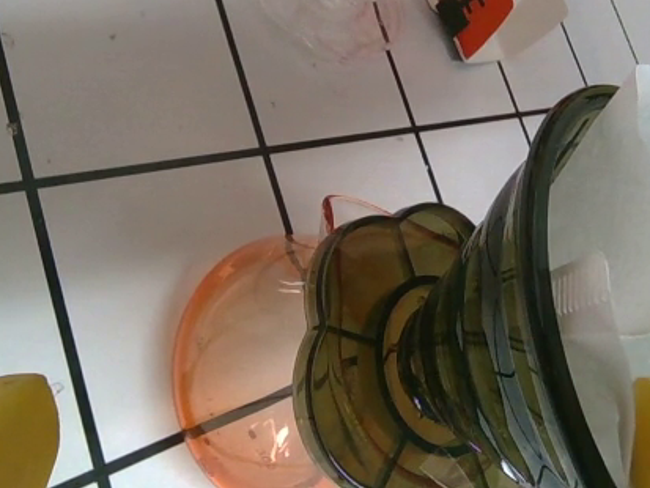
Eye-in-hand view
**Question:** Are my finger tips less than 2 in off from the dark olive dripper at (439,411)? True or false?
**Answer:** false

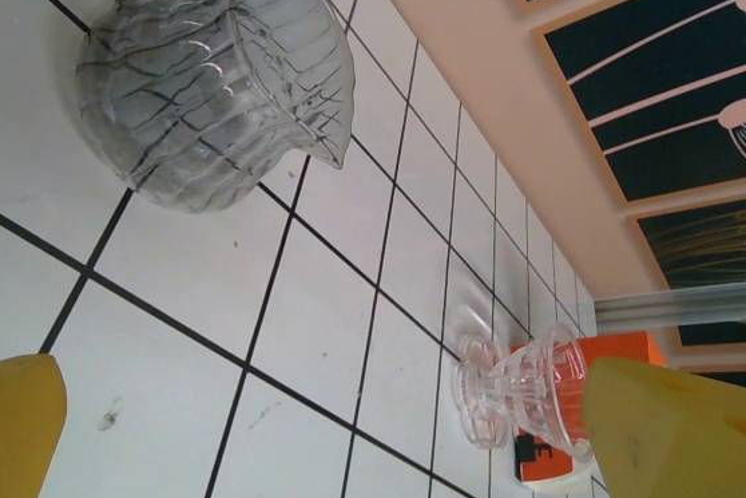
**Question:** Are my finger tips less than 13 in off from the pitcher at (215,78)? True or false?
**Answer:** true

